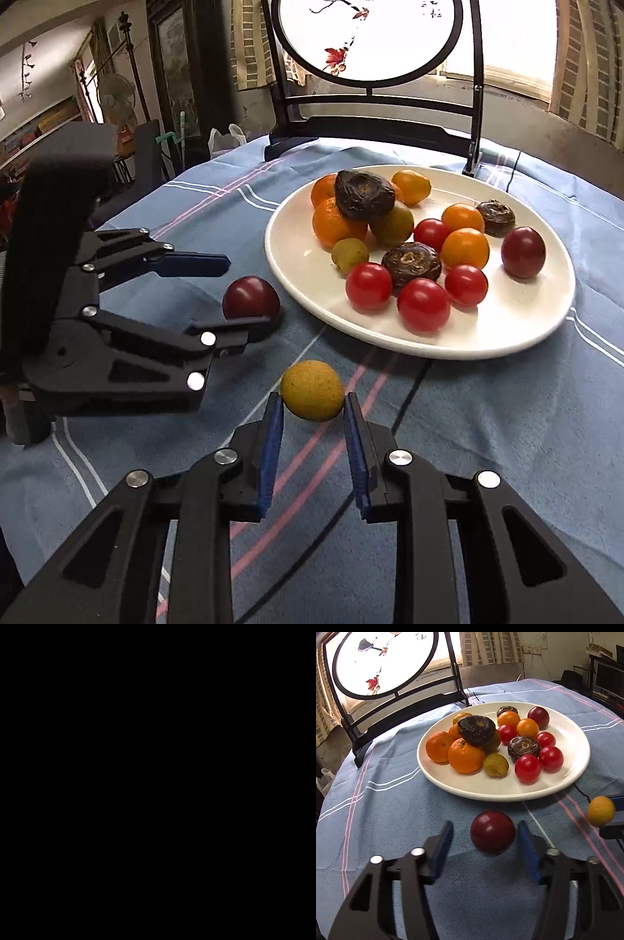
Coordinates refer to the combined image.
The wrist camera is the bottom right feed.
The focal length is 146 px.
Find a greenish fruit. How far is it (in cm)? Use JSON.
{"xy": [495, 765], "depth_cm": 15.9}
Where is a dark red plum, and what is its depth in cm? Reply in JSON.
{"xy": [492, 832], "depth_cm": 10.6}
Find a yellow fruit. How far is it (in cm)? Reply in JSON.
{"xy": [600, 811], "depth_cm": 8.3}
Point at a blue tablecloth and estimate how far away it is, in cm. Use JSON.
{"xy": [392, 811], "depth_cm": 16.7}
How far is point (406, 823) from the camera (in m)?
0.154
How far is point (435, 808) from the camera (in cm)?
16.4
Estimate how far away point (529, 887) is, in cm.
9.8
